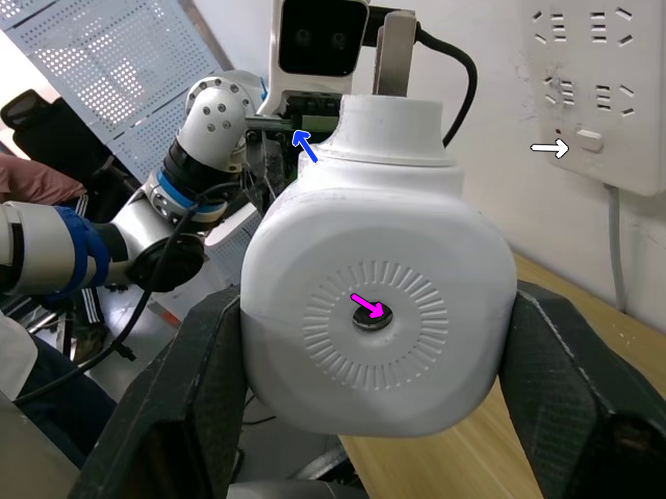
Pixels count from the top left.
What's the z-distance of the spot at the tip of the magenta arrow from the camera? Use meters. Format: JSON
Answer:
{"estimate_m": 0.086}
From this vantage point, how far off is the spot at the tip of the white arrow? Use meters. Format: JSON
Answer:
{"estimate_m": 0.338}
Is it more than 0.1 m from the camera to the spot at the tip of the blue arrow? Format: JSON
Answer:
{"estimate": true}
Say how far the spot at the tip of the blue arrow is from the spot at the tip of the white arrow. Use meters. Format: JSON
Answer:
{"estimate_m": 0.252}
